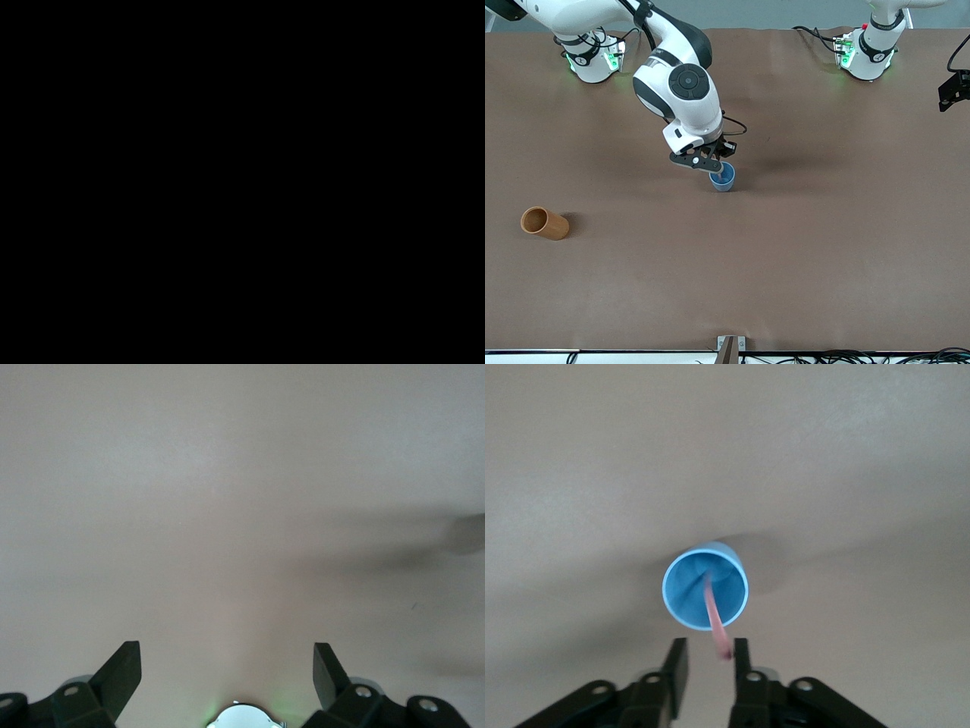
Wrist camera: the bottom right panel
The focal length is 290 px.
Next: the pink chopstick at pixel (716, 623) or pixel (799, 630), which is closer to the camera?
the pink chopstick at pixel (716, 623)
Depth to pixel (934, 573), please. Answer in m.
around 0.365 m
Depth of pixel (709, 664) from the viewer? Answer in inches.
around 16.0 in
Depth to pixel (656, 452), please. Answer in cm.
around 34.9 cm
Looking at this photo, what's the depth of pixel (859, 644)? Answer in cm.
around 38.9 cm
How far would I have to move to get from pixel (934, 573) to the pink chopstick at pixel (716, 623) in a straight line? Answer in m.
around 0.304 m
